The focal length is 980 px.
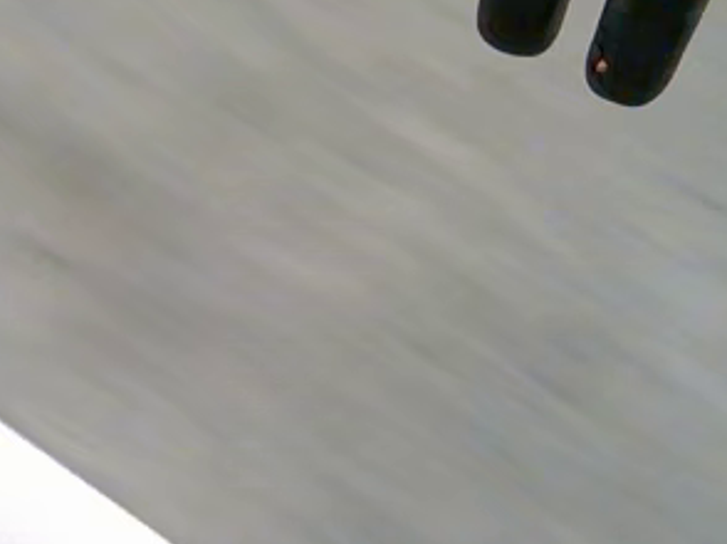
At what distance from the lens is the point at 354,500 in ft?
2.166

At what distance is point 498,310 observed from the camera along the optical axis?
63.3cm

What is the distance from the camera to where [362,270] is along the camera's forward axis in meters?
0.610

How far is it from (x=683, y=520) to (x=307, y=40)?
41.8cm

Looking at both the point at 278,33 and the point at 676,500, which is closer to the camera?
the point at 278,33

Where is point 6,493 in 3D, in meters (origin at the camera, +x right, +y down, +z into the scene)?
(-0.209, 0.130, 0.544)

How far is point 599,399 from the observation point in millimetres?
663

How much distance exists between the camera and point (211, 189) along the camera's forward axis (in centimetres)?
58.0

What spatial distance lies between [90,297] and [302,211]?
0.142 meters

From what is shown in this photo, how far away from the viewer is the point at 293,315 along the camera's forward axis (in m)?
0.613

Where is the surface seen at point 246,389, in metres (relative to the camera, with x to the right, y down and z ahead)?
(-0.076, 0.076, 0.623)

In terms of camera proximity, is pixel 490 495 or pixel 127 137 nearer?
pixel 127 137

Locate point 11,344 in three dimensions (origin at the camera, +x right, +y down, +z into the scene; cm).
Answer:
(-22.2, 4.6, 59.0)

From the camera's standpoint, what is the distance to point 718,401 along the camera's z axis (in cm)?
67.6

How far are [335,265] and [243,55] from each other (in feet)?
0.454

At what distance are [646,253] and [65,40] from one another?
0.374 m

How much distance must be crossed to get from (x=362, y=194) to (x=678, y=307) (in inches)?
8.57

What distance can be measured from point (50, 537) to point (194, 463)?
11.9 cm

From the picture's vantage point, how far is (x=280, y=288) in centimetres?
60.6

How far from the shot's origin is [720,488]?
69.8 cm
